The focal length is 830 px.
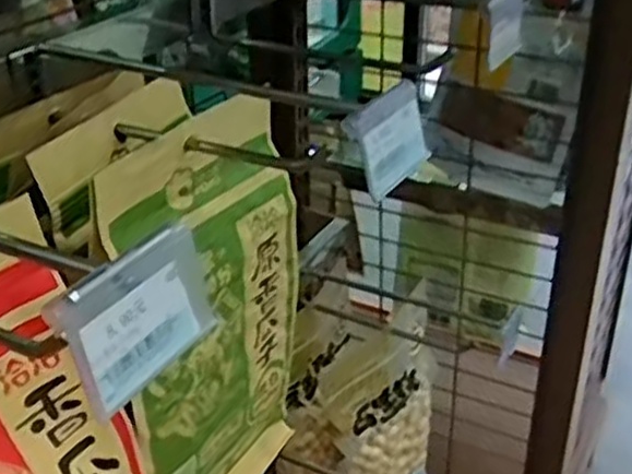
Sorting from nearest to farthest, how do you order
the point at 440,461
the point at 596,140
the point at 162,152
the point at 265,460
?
the point at 162,152
the point at 265,460
the point at 596,140
the point at 440,461

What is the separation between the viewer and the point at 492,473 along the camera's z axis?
1002 millimetres

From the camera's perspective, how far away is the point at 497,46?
0.43 meters

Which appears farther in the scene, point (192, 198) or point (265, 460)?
point (265, 460)

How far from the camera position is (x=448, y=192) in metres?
0.91

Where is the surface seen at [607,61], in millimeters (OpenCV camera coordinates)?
(235, -141, 662)

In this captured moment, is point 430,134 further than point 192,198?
Yes

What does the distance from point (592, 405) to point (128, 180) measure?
107.1 cm

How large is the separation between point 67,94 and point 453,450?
727mm

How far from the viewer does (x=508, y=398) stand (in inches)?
36.36

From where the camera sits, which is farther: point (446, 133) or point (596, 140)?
point (446, 133)

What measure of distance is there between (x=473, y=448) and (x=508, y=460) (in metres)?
0.04

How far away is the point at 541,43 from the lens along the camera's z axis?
0.83 metres

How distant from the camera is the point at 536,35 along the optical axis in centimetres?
83.1

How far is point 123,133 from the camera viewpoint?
1.370 feet

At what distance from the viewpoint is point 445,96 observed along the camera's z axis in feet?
2.70

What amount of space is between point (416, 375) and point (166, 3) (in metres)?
0.45

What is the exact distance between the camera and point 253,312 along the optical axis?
468 millimetres

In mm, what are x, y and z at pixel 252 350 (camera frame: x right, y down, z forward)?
(-37, 65, 479)

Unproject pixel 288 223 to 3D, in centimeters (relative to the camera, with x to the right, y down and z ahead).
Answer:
(-1.5, -0.8, 47.1)

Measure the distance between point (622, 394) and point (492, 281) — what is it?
2.188ft

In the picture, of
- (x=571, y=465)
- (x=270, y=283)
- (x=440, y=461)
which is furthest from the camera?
(x=571, y=465)

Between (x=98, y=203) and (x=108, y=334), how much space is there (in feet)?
0.49
